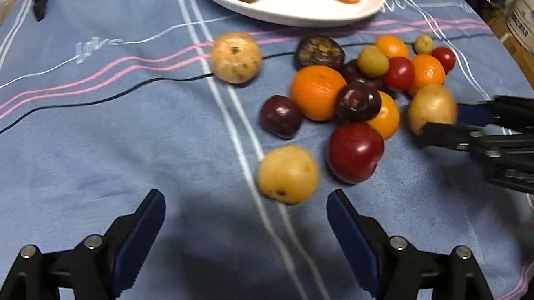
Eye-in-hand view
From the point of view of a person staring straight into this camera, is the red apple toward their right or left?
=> left
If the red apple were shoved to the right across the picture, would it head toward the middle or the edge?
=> the edge
